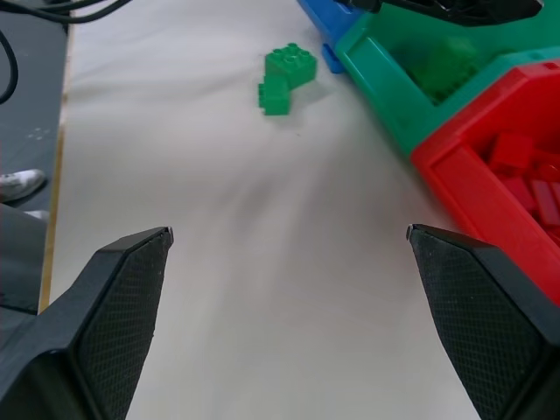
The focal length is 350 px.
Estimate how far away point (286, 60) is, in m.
0.28
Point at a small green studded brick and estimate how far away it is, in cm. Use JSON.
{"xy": [290, 61], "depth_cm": 28.5}
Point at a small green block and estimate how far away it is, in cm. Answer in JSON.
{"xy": [273, 89], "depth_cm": 27.5}
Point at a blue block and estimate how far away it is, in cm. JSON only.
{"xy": [333, 17], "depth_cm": 29.1}
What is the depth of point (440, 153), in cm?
20.0
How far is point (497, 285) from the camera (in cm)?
6.6
